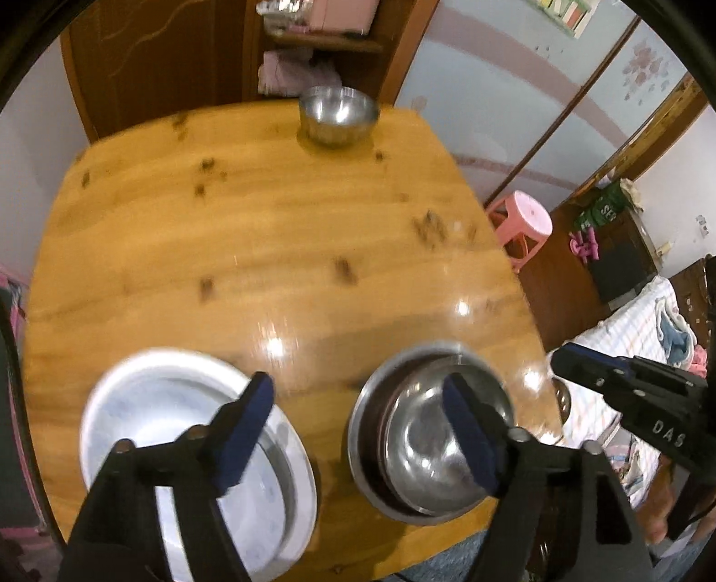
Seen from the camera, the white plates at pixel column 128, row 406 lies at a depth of 15.7 cm.
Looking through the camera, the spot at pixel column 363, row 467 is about 16.8 cm away.
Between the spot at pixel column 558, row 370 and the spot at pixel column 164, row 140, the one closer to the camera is the spot at pixel column 558, row 370.
